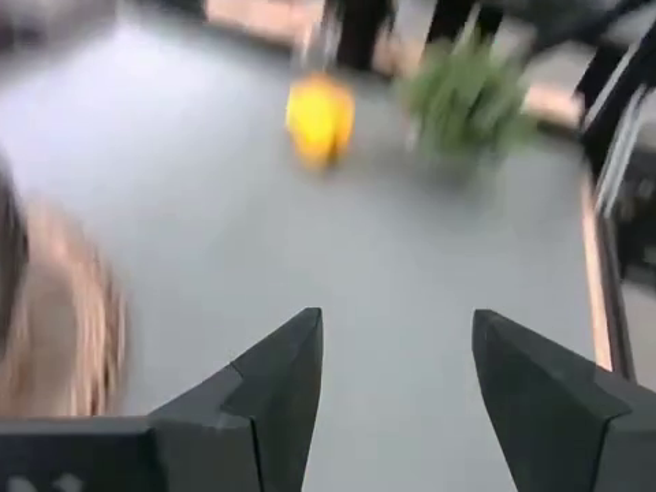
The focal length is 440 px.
Seen from the camera, which is farther off, the point at x=321, y=447 or the point at x=21, y=469?
The point at x=321, y=447.
Is the point at x=477, y=233 nearer to the camera than the point at x=41, y=425, or the other way round?
The point at x=41, y=425.
camera to the point at x=141, y=47 distance pls
Answer in cm. No need to be exact.
Approximately 67 cm.
